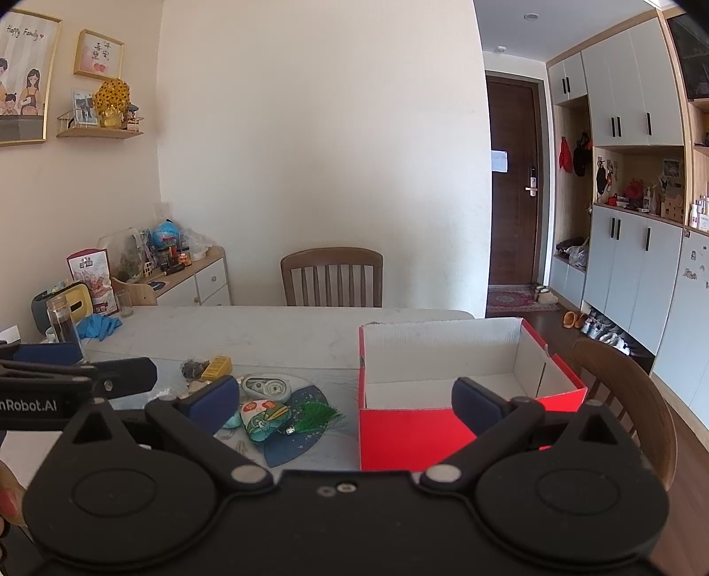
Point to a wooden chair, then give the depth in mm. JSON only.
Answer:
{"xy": [331, 276], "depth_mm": 1523}

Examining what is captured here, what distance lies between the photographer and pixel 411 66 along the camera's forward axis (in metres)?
1.188

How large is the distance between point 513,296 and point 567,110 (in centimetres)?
194.9

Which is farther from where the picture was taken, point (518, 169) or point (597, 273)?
point (518, 169)

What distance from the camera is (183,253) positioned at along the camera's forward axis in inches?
53.83

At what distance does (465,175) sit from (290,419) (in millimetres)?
1311

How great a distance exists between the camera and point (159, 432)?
2.85 inches

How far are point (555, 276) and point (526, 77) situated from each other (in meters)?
1.966

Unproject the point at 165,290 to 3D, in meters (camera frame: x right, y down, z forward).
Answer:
(-0.675, -0.047, 1.081)

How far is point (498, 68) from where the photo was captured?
2232 mm

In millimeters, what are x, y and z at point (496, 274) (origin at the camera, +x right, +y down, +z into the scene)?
(1478, -294, 3083)

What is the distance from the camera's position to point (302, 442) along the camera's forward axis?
43.3 cm

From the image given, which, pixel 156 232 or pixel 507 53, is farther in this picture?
pixel 507 53

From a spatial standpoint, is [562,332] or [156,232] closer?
[156,232]

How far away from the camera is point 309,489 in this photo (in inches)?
2.09

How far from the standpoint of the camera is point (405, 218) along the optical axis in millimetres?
1450

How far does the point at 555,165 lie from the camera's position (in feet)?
8.052

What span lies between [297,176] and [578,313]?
240.0cm
